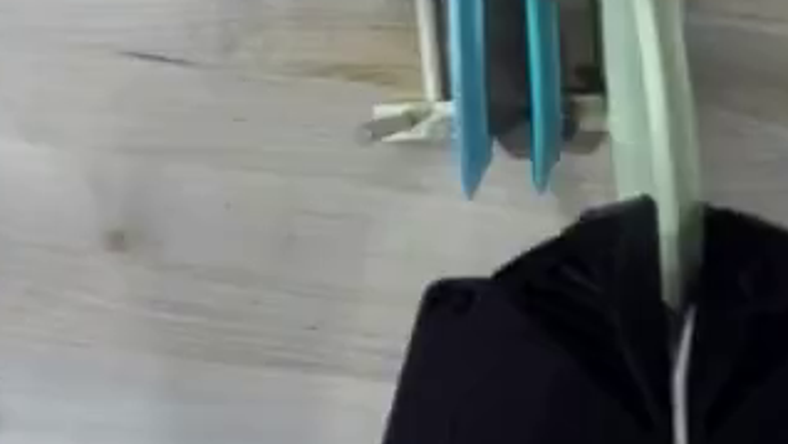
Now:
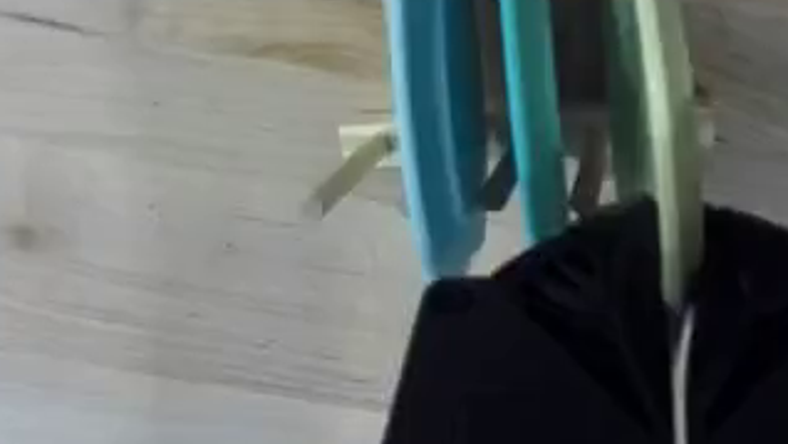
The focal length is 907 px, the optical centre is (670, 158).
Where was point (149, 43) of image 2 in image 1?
[238, 71]
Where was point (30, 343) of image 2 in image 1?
[113, 338]
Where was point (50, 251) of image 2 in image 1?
[139, 252]
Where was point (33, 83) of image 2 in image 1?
[141, 108]
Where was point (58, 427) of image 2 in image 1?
[127, 419]
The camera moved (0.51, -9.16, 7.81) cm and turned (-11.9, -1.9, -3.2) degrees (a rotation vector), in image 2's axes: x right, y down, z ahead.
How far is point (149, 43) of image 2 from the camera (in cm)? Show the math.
Same point in image 1: (238, 71)
Lens distortion: small
With the camera's turn undone = (238, 71) rotated by (11.9, 1.9, 3.2) degrees = (267, -147)
Parallax in y = -147 - 43 = -190 px
Pixels from centre = -147 - 158 = -305 px
Depth = (focal length * move down - pixels from centre * move ahead) / parallax = (907 * (-9.16) - (-305) * 7.81) / (-190) = (-8308.12 - (-2382.05)) / (-190) = -5926.07 / (-190) = 31.2 cm
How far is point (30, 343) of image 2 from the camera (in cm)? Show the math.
Same point in image 1: (113, 338)
Lens distortion: small
With the camera's turn undone = (113, 338) rotated by (11.9, 1.9, 3.2) degrees = (158, 117)
Parallax in y = 117 - 343 = -226 px
Pixels from centre = 117 - 158 = -41 px
Depth = (focal length * move down - pixels from centre * move ahead) / parallax = (907 * (-9.16) - (-41) * 7.81) / (-226) = (-8308.12 - (-320.21)) / (-226) = -7987.91 / (-226) = 35.3 cm
